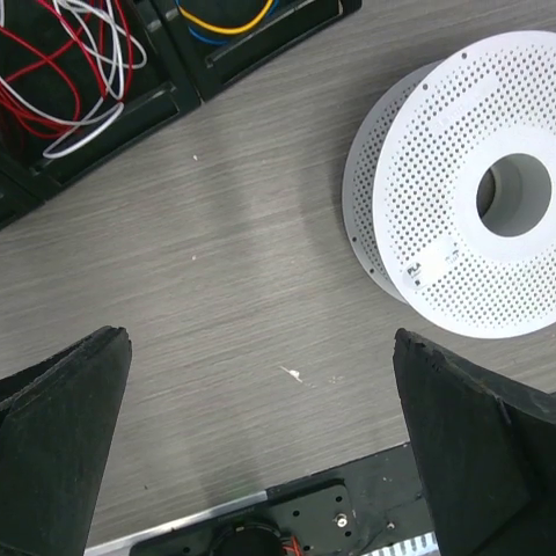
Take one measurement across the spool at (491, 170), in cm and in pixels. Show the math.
Physical size ≈ 19.4 cm
Endpoints: (491, 37), (491, 337)
Size in the image = 337 − 37 = 300 px
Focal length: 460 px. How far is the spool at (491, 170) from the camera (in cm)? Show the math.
Distance from the camera = focal length × physical size ÷ size in the image = 460 × 19.4 ÷ 300 = 29.7 cm
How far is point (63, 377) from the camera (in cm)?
10.0
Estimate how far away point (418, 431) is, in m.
0.125
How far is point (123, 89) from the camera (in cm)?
26.8
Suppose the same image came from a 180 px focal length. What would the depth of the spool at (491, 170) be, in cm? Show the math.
Distance from the camera = focal length × physical size ÷ size in the image = 180 × 19.4 ÷ 300 = 11.6 cm
